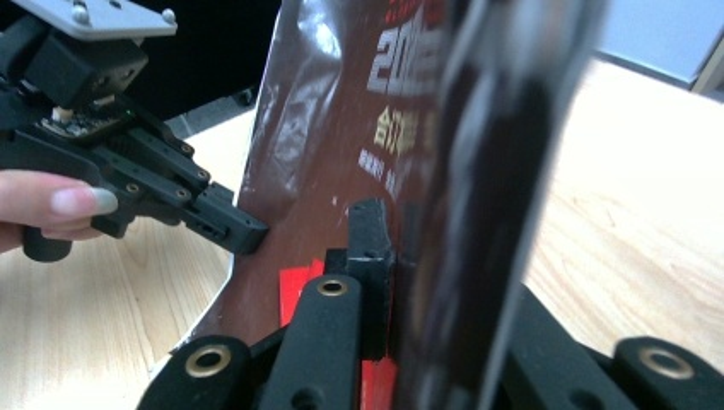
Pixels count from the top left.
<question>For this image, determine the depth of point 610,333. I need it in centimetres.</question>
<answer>Point 610,333 sits about 20.9 centimetres away.</answer>
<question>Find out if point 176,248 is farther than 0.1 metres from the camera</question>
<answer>yes</answer>
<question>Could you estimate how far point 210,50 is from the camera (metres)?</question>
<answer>I'd say 1.246 metres.</answer>
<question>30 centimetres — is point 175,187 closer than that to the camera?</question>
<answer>yes</answer>
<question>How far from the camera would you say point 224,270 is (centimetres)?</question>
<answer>Maybe 26.8 centimetres.</answer>
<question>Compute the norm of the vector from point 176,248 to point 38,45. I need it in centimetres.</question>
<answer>It comes to 17.0 centimetres.</answer>
